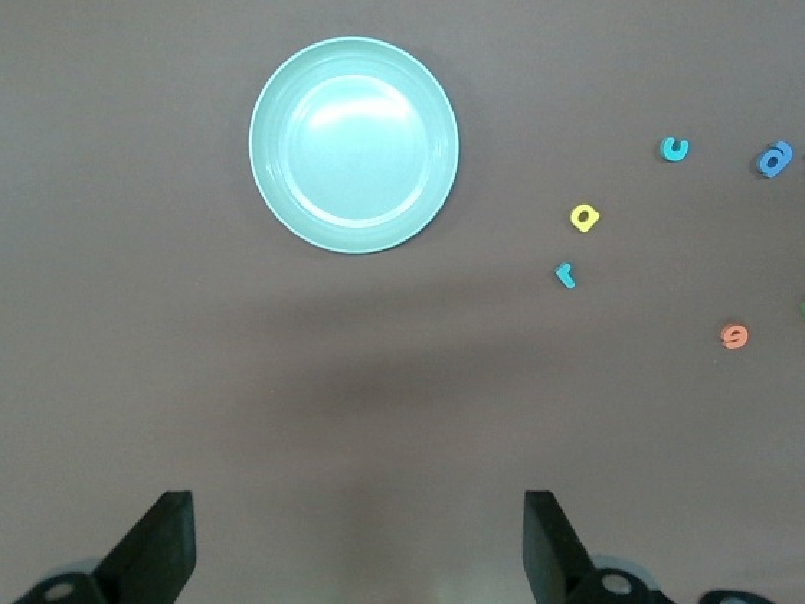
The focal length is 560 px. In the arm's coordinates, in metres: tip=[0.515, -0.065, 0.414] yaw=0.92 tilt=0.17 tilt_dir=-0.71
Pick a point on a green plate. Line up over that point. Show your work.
Green plate: pixel (353, 144)
Going straight down, the gripper lands at: (390, 248)
Gap right in the picture ≈ -0.033 m
Gap up in the picture ≈ 0.103 m
Picture right, in the arm's axes = (cos(yaw), sin(yaw)) = (cos(0.92), sin(0.92)) = (0.606, 0.796)
Picture up, in the arm's axes = (-sin(yaw), cos(yaw)) = (-0.796, 0.606)
Move = gap right · picture right + gap up · picture up = -0.033 · (0.606, 0.796) + 0.103 · (-0.796, 0.606) = (-0.102, 0.036) m
Target = tip + move = (0.515, -0.065) + (-0.102, 0.036) = (0.413, -0.029) m
Distance to move = √((-0.102)² + 0.036²) = 0.108 m
Lined up already (within 0.02 m)? 0.108 ≥ 0.02, so no
